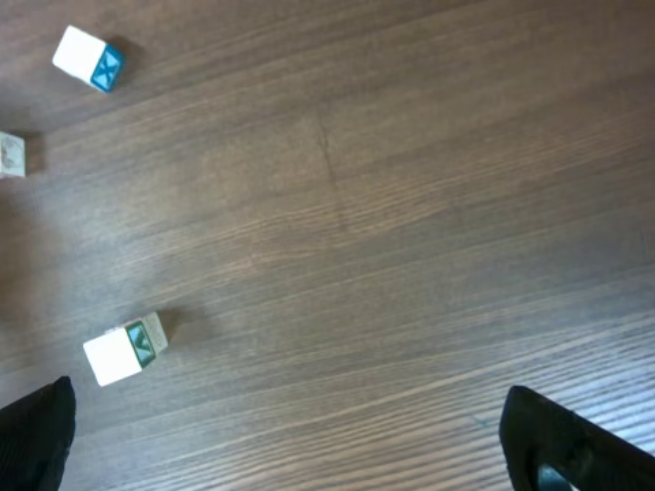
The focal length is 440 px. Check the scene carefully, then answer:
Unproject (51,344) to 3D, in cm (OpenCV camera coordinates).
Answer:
(-21.7, 7.8, 32.9)

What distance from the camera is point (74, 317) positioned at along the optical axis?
329 millimetres

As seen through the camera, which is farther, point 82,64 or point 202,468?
point 202,468

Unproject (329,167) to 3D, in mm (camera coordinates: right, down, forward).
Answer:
(1, -59, 333)

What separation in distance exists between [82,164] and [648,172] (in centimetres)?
42.4

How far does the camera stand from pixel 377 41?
33.3 cm

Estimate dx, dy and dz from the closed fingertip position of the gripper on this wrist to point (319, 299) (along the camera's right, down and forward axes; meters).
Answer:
(0.003, 0.006, 0.240)

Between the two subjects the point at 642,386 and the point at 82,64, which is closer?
the point at 82,64

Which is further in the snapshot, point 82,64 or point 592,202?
point 592,202

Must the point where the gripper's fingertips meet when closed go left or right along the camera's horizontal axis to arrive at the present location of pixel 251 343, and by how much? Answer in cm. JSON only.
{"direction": "left", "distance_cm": 4.9}

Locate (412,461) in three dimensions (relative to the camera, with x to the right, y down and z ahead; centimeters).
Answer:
(6.4, 16.4, 34.0)

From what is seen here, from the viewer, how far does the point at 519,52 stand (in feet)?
1.104

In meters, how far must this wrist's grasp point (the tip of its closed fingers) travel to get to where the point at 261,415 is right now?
0.263

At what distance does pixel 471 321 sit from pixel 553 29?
22.3 centimetres

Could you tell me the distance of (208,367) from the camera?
1.093 feet

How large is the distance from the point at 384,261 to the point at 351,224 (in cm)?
3.7

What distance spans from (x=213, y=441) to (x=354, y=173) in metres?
0.231

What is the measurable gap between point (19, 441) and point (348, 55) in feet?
1.056

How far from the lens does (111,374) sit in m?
0.272

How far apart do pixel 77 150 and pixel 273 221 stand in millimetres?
164

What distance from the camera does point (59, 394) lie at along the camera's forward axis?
8.5 centimetres

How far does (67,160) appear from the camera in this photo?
12.86 inches

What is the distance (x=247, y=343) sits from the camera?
0.334 metres

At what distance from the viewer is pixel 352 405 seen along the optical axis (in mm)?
338

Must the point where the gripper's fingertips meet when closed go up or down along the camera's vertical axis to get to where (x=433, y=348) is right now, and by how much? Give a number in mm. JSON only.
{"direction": "down", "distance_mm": 42}
